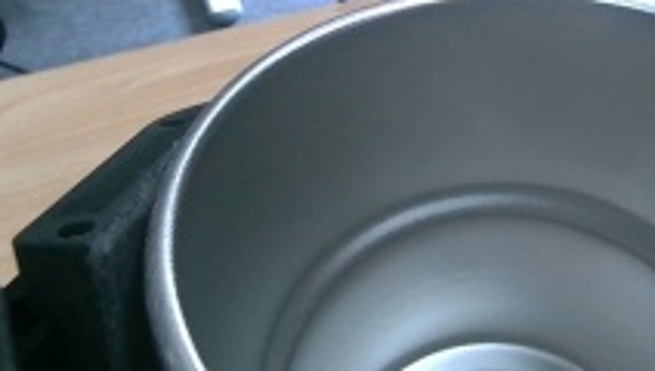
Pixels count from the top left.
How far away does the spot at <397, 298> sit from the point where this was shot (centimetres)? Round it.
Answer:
10 cm
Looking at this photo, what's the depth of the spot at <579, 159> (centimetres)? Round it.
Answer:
9 cm
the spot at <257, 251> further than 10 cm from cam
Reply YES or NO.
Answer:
NO
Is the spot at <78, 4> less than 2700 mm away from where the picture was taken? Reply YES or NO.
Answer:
YES
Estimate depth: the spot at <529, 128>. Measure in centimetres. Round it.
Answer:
9 cm
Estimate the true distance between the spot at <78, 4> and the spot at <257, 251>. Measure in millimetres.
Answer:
1763 mm
